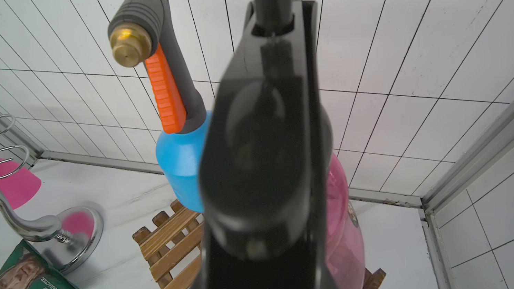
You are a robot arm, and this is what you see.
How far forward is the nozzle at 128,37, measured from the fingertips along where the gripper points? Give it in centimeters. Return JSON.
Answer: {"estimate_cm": 7.1}
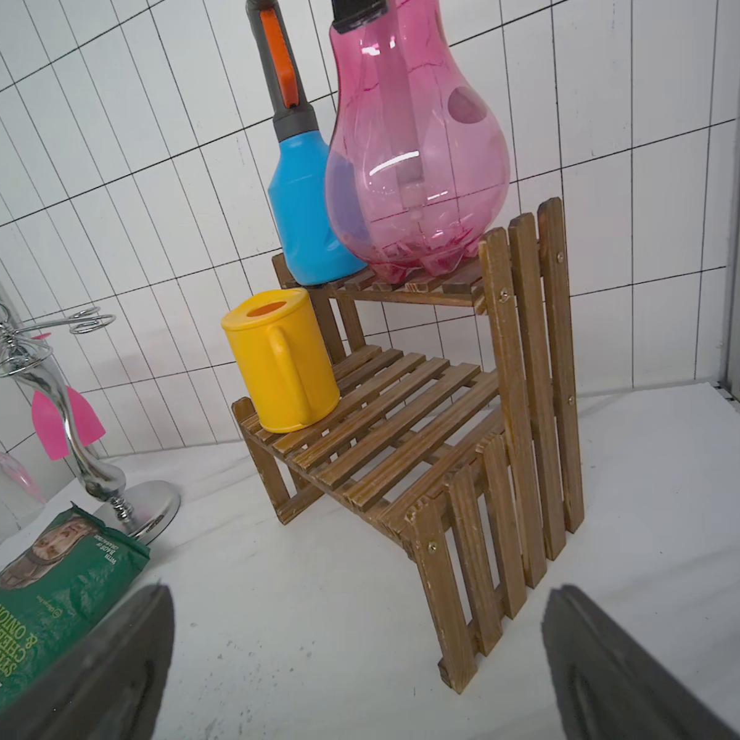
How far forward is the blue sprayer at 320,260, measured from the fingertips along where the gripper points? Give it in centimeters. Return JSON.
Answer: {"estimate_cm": 34.6}
